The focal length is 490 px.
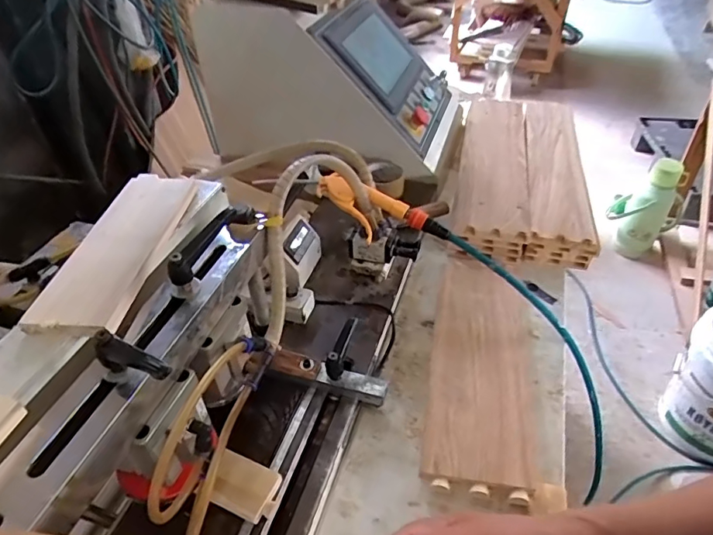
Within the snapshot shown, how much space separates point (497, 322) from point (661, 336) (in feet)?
5.458

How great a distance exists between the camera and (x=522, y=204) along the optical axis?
89.2cm

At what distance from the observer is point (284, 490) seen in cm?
51.6

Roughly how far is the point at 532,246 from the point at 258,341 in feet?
1.711

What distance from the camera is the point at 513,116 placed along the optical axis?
1.181 metres

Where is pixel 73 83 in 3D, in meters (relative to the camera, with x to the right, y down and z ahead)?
(-0.774, -0.503, 1.344)

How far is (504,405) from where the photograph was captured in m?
0.614

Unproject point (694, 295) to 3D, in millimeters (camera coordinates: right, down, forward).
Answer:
(1531, 128, 2227)

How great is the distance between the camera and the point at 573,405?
1603 millimetres

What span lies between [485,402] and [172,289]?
0.389 m

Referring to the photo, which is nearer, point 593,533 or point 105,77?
point 593,533

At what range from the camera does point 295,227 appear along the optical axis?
0.757 m

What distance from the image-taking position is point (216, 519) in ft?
1.639

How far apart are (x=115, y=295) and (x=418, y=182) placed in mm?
702

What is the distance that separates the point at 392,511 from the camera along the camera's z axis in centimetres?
53.0

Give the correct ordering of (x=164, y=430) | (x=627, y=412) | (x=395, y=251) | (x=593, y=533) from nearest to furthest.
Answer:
(x=593, y=533) < (x=164, y=430) < (x=395, y=251) < (x=627, y=412)

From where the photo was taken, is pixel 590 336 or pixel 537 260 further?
pixel 590 336

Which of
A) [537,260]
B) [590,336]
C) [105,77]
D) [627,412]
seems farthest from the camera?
[590,336]

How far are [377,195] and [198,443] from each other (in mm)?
409

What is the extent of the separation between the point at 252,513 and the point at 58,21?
1340 mm

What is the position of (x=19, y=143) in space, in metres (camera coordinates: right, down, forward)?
(-1.114, -0.409, 1.628)

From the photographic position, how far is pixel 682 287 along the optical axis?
228.2cm

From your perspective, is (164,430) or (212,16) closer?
(164,430)
